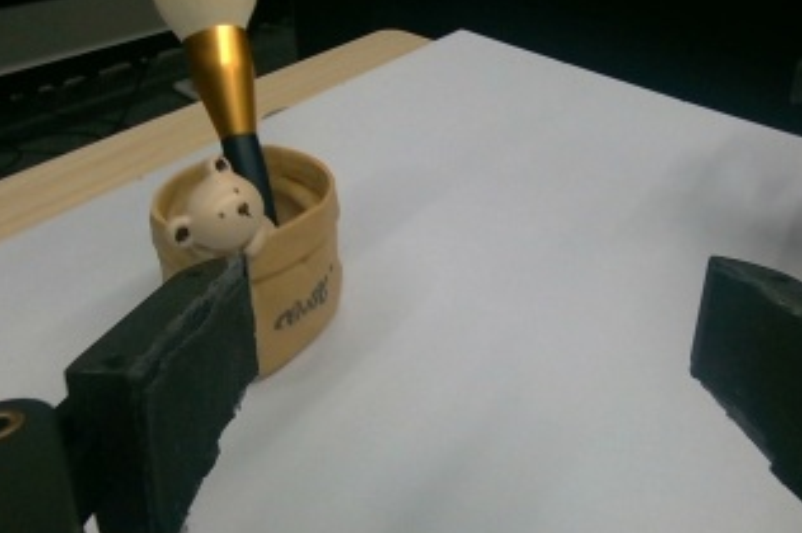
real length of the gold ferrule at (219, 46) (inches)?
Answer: My estimate is 1.7 in.
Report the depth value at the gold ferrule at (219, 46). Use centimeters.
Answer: Approximately 23.5 cm.
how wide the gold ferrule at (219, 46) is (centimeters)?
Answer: Roughly 2.4 cm.
